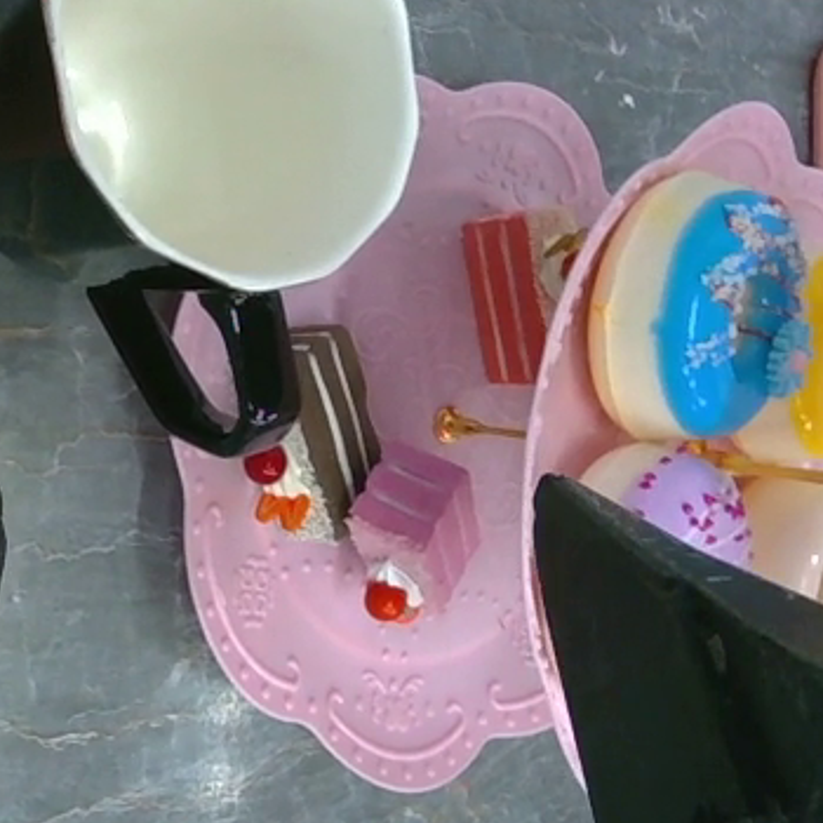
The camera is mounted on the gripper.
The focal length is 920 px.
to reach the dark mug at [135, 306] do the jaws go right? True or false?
false
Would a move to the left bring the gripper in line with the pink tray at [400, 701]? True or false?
false
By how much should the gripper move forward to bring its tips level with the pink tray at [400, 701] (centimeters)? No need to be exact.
approximately 5 centimeters
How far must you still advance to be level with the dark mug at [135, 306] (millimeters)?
approximately 88 millimeters
